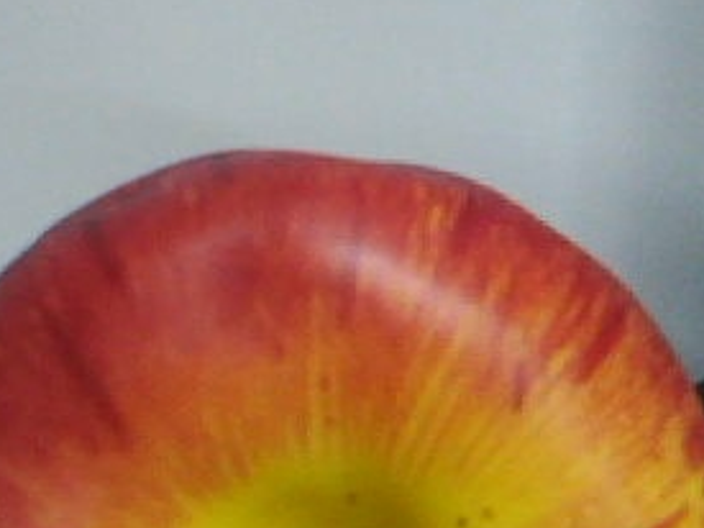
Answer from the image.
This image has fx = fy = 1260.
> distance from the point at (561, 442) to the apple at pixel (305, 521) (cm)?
2 centimetres.
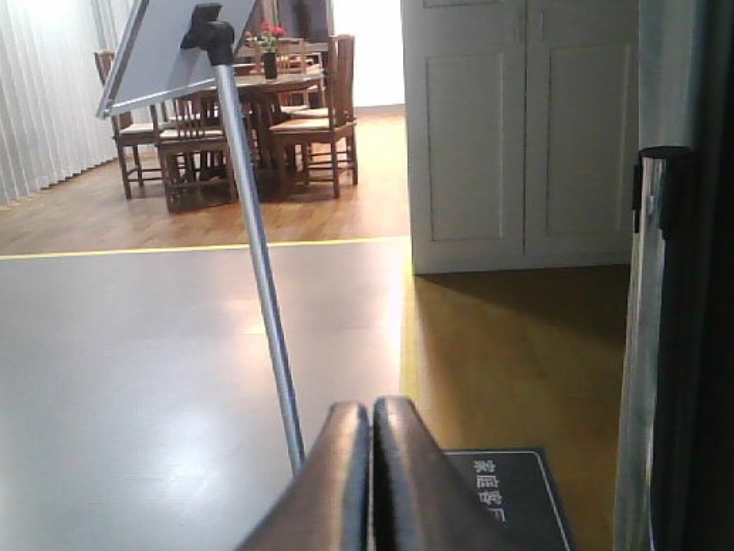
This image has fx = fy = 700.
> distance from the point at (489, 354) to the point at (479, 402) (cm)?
31 centimetres.
